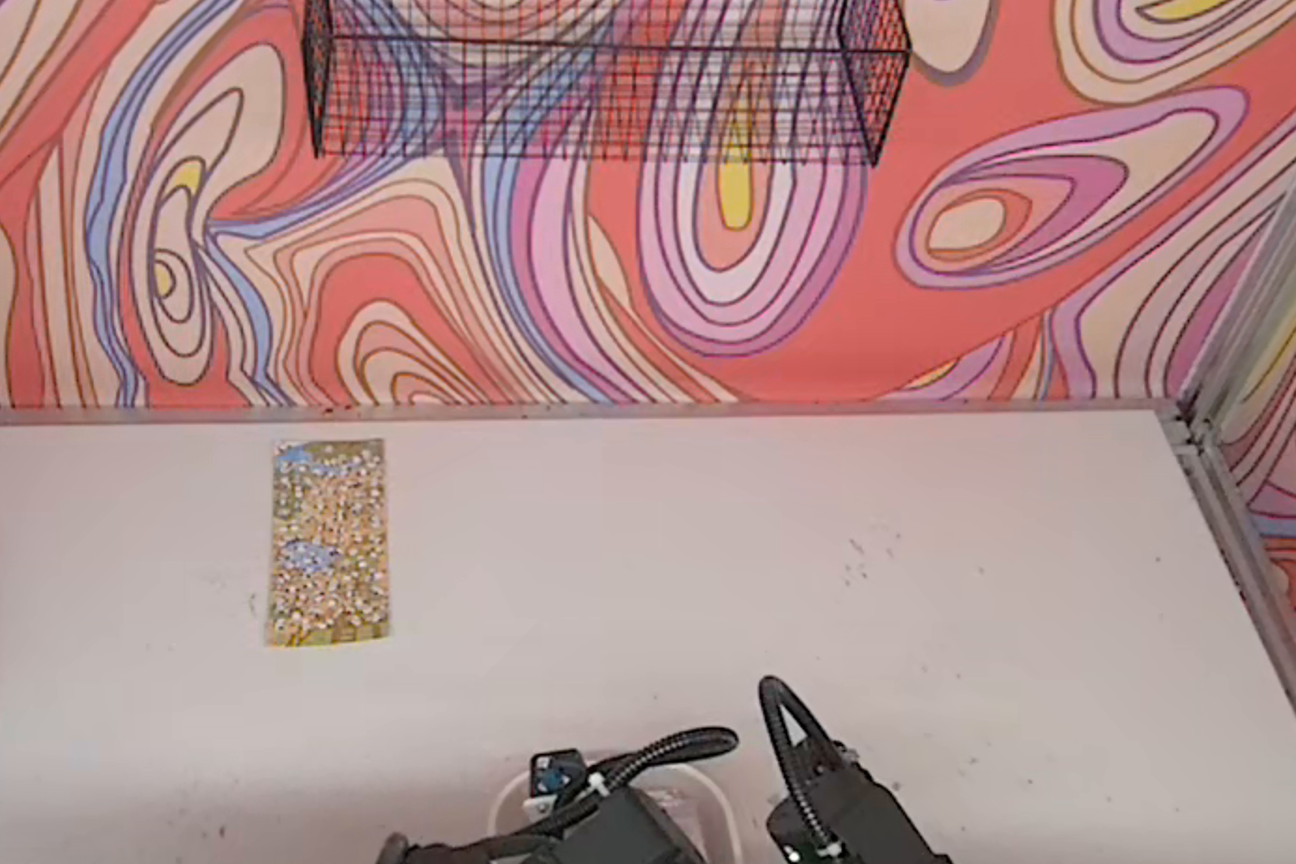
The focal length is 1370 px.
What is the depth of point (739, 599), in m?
1.10
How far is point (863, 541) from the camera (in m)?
1.14
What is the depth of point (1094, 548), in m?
1.13
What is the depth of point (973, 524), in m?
1.15
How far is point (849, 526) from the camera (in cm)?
115.0
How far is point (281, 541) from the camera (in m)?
1.13
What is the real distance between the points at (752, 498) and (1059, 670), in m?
0.28
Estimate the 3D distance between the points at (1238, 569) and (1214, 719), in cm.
17.8
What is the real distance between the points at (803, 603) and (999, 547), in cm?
18.3
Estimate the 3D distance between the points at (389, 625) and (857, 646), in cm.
36.7
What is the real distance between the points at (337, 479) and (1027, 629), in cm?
57.8
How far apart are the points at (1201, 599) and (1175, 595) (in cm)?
2.7
